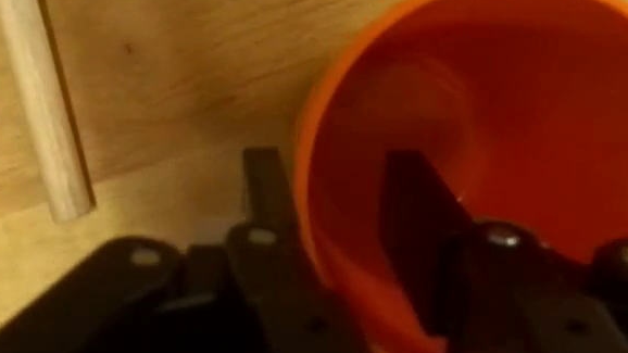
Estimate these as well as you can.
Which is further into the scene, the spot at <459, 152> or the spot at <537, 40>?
the spot at <459, 152>
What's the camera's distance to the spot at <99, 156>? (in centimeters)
around 21.9 cm
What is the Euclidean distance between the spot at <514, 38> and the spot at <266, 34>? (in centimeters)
around 6.6 cm
